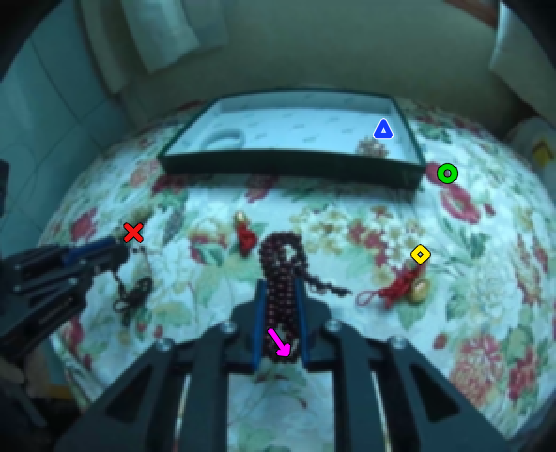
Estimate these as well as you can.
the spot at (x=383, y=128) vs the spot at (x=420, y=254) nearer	The spot at (x=420, y=254).
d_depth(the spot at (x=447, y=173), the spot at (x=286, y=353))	0.105 m.
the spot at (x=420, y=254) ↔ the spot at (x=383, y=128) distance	0.215 m.
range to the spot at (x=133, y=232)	0.220 m.
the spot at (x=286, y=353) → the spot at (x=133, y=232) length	0.231 m.
